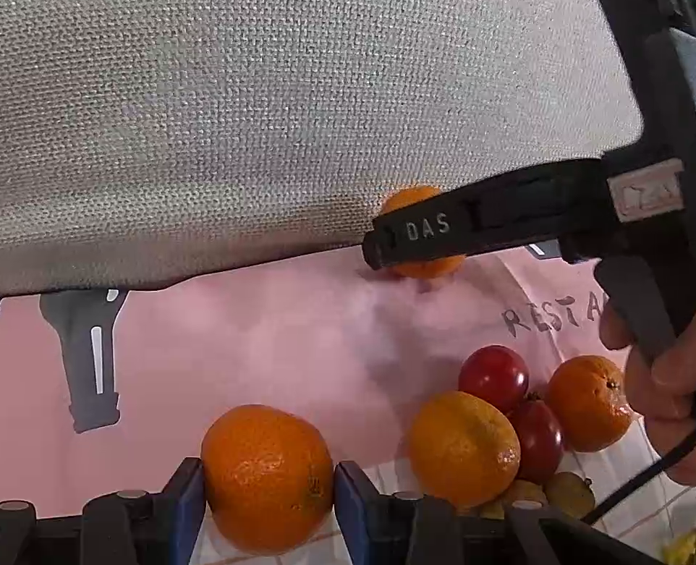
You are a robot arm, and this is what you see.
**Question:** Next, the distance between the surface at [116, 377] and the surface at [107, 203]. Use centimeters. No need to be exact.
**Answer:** ~8 cm

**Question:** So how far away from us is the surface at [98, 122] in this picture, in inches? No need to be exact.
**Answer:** ~8 in

